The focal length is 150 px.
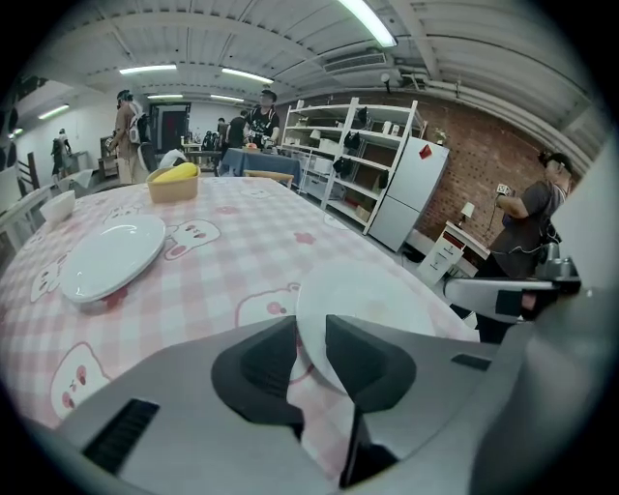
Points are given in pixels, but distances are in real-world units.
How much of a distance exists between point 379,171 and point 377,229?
3.862ft

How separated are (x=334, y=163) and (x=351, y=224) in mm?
1218

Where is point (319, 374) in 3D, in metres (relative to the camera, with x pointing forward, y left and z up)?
(0.083, -0.008, -0.090)

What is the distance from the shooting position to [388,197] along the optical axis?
206.0cm

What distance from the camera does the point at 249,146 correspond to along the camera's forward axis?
1255mm

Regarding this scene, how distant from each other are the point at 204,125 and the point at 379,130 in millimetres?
5206

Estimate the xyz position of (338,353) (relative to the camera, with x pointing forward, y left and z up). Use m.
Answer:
(0.083, -0.020, -0.071)

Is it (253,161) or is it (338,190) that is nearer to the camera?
(253,161)

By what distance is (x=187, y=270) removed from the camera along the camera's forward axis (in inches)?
5.12

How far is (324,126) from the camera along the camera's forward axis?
296.0 cm

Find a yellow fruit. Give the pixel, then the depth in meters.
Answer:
[188,170], 0.291 meters

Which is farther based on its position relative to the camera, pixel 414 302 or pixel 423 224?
pixel 423 224

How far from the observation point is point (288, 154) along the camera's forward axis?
350.4 cm

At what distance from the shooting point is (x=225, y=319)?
0.105m

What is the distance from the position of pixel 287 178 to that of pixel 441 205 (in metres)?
2.345

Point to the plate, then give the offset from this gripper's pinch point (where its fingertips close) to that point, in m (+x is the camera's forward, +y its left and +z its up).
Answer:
(368, 296), offset (0.040, -0.057, -0.002)

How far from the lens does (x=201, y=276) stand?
130mm

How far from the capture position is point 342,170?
258.9 cm

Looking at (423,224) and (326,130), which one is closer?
(423,224)
